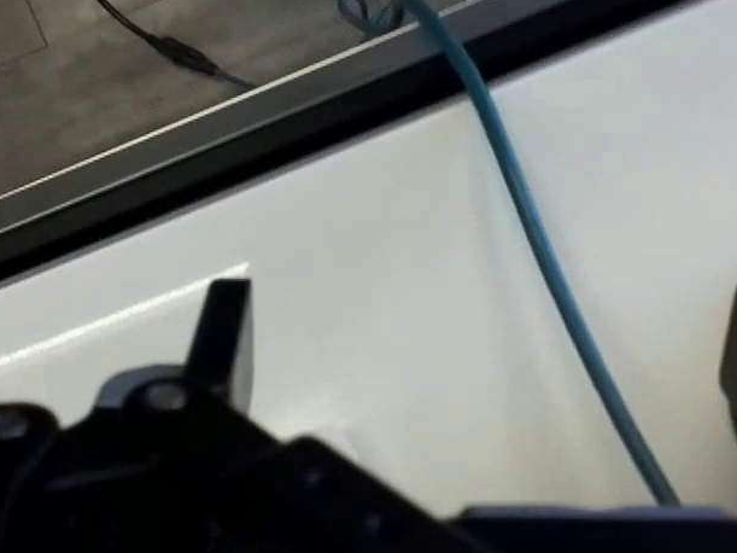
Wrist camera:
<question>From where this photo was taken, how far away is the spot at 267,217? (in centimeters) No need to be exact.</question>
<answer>42 centimeters</answer>
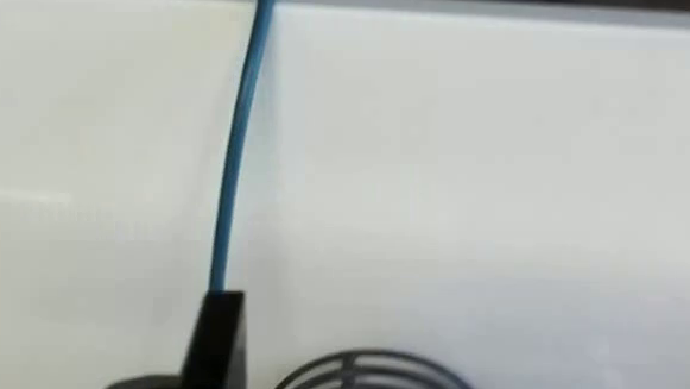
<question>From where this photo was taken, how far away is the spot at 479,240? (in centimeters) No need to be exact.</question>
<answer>51 centimeters</answer>
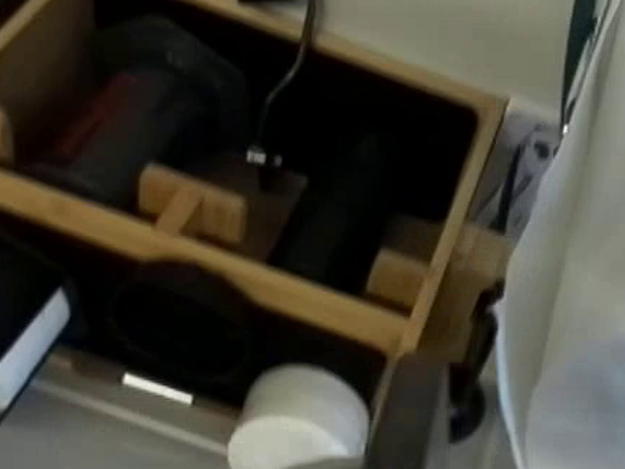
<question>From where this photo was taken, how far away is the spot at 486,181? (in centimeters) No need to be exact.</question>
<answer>63 centimeters</answer>
